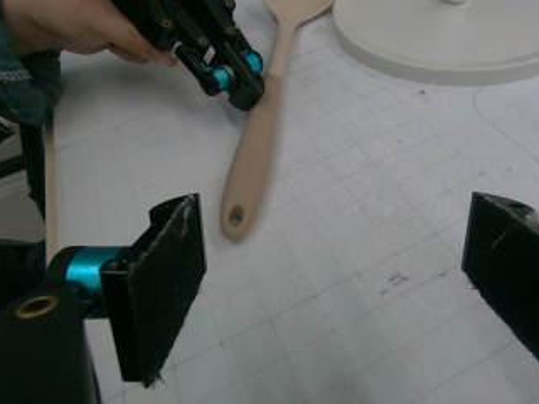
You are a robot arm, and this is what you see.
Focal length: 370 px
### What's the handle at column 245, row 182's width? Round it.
2 cm

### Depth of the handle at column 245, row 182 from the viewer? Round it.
21 cm

